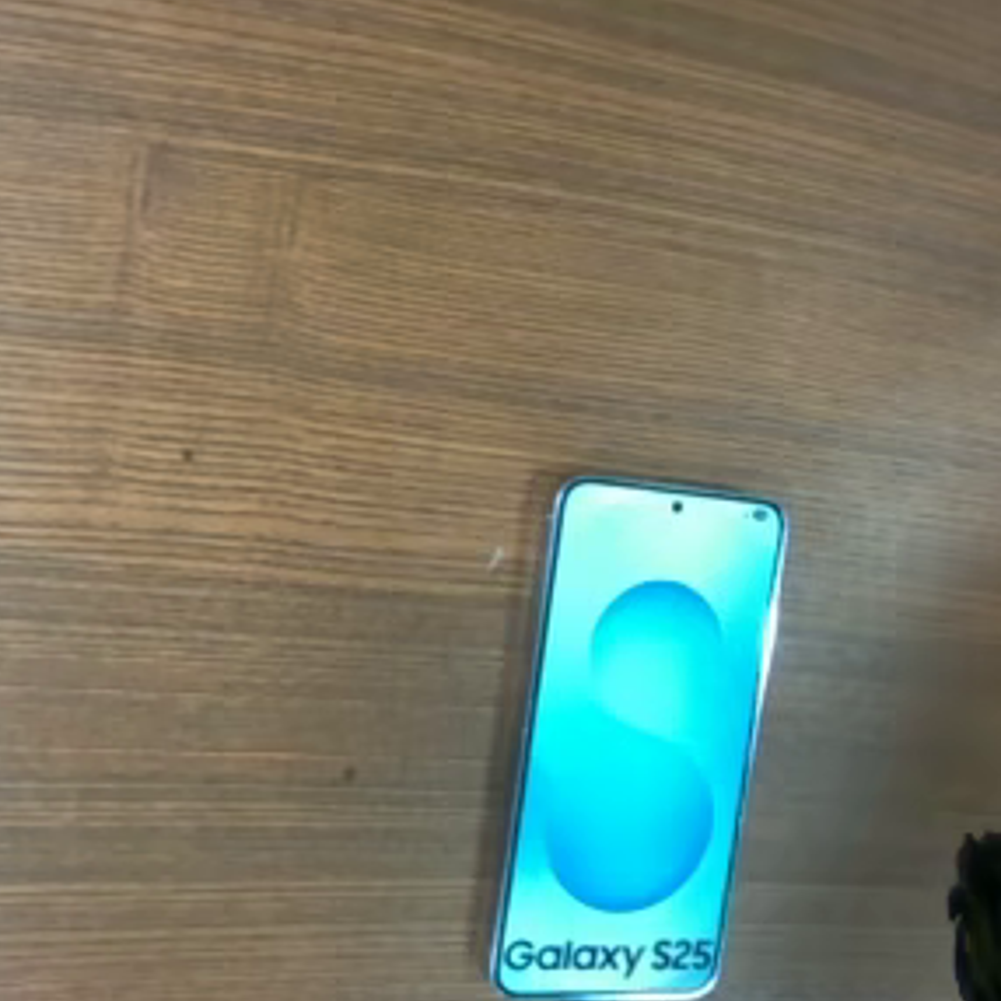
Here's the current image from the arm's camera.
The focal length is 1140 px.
[request] Okay, and how long is the phone? Give it in inches. Roughly is fine. Digits only.
[reply] 6
[request] Need depth of the phone from the camera. Give it in inches. Roughly is fine. Digits only.
[reply] 12
